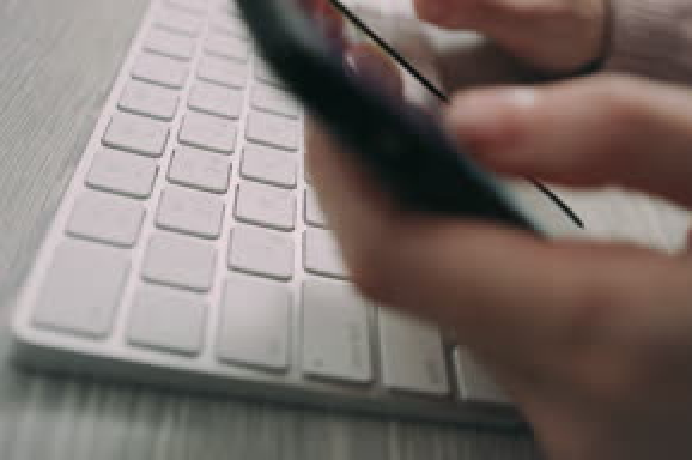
| the keyboard key located at (336, 331) tip-to-tip length | 29 mm |
| the keyboard key located at (336, 331) - width | 19 mm |
| the keyboard key located at (336, 331) distance from viewpoint | 233 mm |
